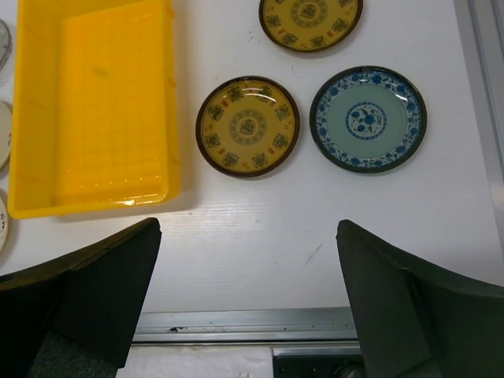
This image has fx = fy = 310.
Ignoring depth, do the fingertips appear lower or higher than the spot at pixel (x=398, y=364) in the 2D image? higher
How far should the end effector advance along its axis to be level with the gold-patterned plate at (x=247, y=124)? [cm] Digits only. 27.9
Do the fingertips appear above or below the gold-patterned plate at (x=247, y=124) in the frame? below
